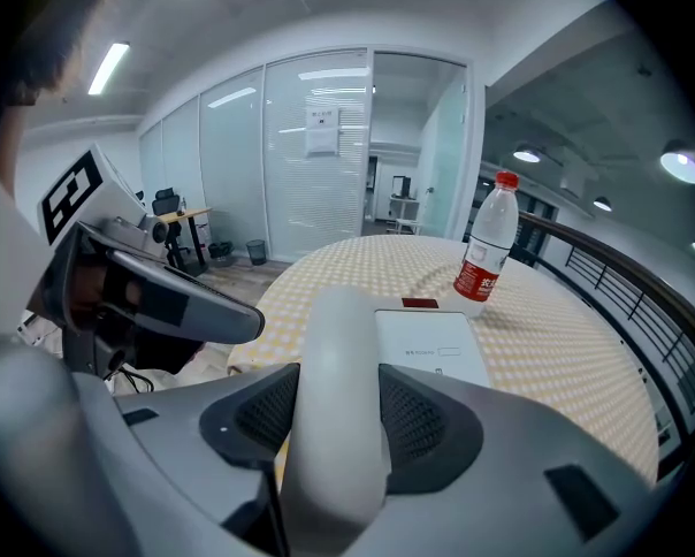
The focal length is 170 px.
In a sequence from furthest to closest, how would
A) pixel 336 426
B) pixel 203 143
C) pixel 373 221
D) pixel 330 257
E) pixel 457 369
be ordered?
1. pixel 373 221
2. pixel 203 143
3. pixel 330 257
4. pixel 457 369
5. pixel 336 426

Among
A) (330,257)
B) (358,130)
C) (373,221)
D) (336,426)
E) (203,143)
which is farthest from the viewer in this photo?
(373,221)

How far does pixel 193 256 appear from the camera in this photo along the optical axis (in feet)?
6.930

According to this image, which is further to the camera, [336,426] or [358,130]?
[358,130]

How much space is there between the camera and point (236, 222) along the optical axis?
1.978 m

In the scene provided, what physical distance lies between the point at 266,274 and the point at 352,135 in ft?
5.491

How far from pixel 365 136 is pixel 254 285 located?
1.785m

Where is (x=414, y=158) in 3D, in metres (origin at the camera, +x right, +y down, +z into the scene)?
(1.639, -2.882, 3.581)

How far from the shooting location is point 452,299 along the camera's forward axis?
0.878 ft

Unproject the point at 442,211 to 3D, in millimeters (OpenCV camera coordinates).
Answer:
(1041, -735, 1717)

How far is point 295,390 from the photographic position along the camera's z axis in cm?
8.5

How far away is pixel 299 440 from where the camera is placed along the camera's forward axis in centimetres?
6.4

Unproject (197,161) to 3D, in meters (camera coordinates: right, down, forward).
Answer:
(-1.999, -1.601, 1.608)

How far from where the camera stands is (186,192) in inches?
72.80

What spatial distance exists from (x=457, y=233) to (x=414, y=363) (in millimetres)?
1846

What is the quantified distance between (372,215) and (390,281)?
450.1cm

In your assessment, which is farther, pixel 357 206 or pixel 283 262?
pixel 283 262

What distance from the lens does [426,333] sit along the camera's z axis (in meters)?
0.140

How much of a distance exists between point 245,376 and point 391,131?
4.745 meters

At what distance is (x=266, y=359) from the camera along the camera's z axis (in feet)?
0.553

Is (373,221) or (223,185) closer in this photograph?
(223,185)

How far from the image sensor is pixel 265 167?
159.9cm

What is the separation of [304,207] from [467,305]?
1848 mm
